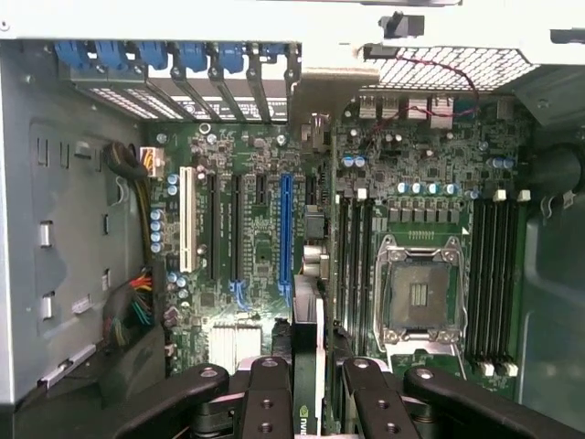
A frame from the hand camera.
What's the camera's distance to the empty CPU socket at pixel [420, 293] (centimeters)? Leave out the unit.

31.0

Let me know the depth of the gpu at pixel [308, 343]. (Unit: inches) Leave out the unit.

5.0

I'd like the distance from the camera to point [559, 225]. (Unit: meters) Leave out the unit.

0.271

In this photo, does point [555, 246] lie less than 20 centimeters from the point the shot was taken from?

No.

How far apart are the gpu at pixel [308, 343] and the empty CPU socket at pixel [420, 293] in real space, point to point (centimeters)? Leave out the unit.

21.3

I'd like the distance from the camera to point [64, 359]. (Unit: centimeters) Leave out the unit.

20.3

